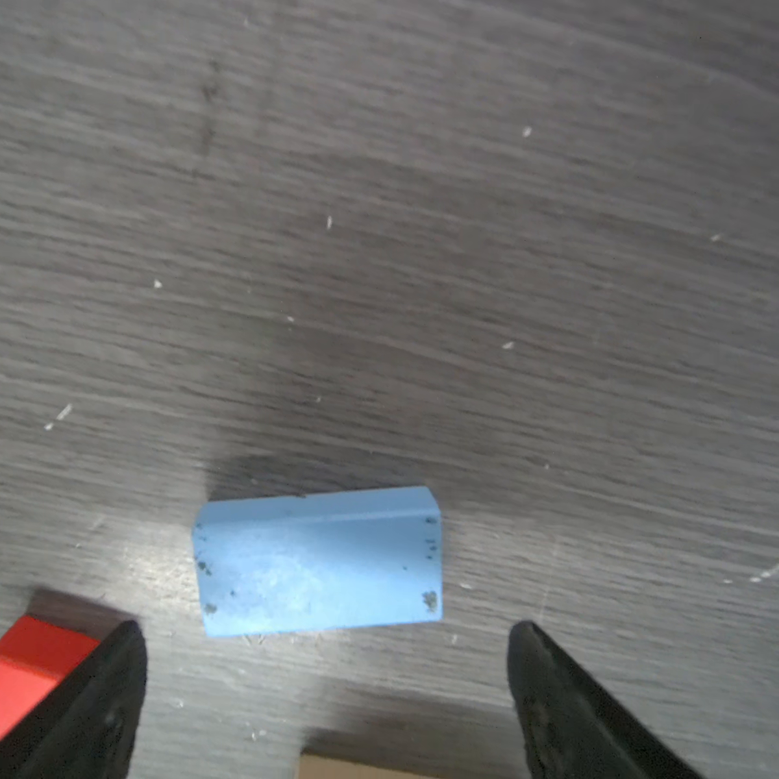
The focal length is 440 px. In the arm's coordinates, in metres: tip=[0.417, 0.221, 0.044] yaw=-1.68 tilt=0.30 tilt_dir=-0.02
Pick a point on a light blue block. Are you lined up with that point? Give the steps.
Light blue block: at (310, 561)
Spot straight below the gripper: (331, 598)
Error right in the picture ~ -0.005 m
Error up in the picture ~ 0.010 m
Picture right, in the arm's axes = (cos(yaw), sin(yaw)) = (cos(-1.68), sin(-1.68)) = (-0.109, -0.994)
Picture up, in the arm's axes = (-sin(yaw), cos(yaw)) = (0.994, -0.109)
Move = error right * picture right + error up * picture up = -0.005 * (-0.109, -0.994) + 0.010 * (0.994, -0.109) = (0.010, 0.004) m
New position = tip + move = (0.417, 0.221) + (0.010, 0.004) = (0.427, 0.225) m
Distance to move = sqrt(0.010**2 + 0.004**2) = 0.011 m
Lined up (within 0.02 m)? 0.011 < 0.02, so yes
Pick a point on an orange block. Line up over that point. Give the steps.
Orange block: at (37, 653)
Spot straight below the gripper: (331, 598)
Error right in the picture ~ -0.078 m
Error up in the picture ~ -0.018 m
Picture right, in the arm's axes = (cos(yaw), sin(yaw)) = (cos(-1.68), sin(-1.68)) = (-0.109, -0.994)
Picture up, in the arm's axes = (-sin(yaw), cos(yaw)) = (0.994, -0.109)
Move = error right * picture right + error up * picture up = -0.078 * (-0.109, -0.994) + (-0.018) * (0.994, -0.109) = (-0.009, 0.079) m
New position = tip + move = (0.417, 0.221) + (-0.009, 0.079) = (0.408, 0.300) m
Distance to move = sqrt((-0.009)**2 + 0.079**2) = 0.080 m
Lined up before the move (within 0.02 m)? 0.080 >= 0.02, so no
